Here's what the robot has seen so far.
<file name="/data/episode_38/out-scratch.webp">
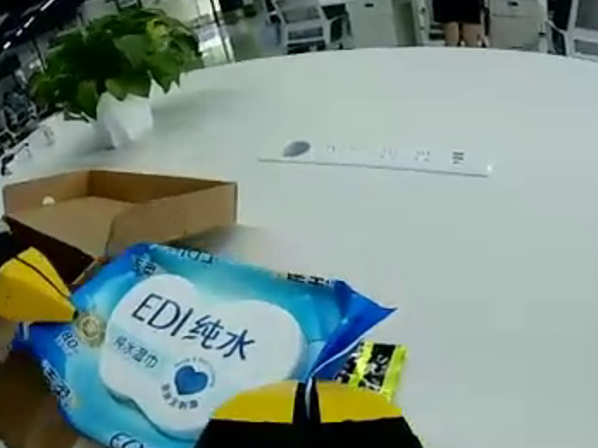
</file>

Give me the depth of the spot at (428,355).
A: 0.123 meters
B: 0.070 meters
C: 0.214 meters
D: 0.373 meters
C
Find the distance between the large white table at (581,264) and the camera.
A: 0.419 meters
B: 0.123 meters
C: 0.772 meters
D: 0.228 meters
D
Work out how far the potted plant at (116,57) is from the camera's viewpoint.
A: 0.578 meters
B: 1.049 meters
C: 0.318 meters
A
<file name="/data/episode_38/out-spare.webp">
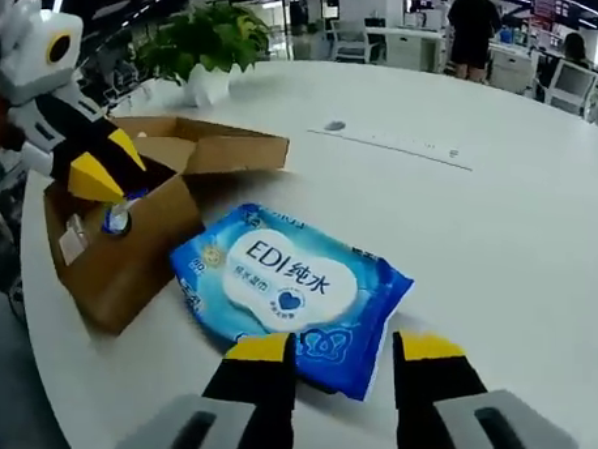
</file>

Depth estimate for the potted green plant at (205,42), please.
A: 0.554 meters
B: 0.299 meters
A
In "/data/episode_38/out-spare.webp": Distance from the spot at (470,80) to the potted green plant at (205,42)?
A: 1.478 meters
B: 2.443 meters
B
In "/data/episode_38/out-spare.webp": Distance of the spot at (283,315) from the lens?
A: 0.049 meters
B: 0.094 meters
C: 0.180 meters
C
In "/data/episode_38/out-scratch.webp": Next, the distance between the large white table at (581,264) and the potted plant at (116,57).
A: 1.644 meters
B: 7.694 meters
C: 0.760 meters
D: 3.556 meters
C
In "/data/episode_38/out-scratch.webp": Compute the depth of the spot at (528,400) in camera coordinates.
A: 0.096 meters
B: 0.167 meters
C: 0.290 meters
B
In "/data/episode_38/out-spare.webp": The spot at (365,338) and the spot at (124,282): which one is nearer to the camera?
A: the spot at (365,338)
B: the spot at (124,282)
A
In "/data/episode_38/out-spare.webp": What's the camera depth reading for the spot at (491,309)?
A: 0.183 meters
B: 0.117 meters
A
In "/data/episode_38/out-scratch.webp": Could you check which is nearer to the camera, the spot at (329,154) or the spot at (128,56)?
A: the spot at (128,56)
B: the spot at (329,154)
B
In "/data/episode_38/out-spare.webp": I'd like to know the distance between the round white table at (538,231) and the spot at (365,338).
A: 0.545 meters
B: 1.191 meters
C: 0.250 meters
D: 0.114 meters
C
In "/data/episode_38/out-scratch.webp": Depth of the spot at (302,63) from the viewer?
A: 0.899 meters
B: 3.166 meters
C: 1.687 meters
A
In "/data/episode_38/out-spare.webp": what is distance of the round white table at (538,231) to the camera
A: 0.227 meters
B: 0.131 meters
A
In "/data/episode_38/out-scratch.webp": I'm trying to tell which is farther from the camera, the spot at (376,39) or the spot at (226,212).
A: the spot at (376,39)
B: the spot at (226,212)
A
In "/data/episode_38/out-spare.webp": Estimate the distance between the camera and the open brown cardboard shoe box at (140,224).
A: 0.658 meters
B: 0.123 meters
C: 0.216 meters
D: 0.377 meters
C
